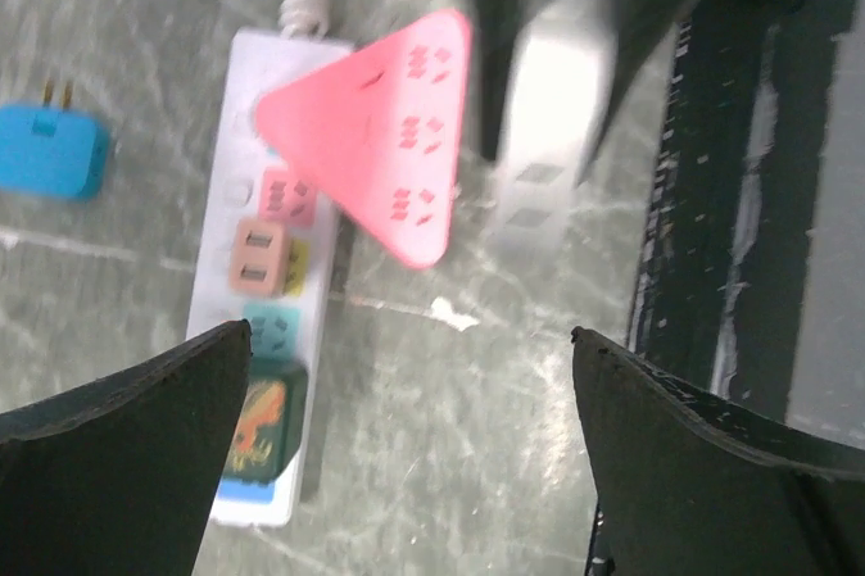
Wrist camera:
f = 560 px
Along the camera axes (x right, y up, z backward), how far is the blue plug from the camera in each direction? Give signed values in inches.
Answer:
(-9.6, 2.9, -13.7)
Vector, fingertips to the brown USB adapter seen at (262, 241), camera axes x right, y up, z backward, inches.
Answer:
(-3.4, 1.3, -5.9)
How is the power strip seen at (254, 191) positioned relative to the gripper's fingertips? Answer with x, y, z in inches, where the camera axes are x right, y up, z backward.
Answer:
(-4.1, 2.6, -7.5)
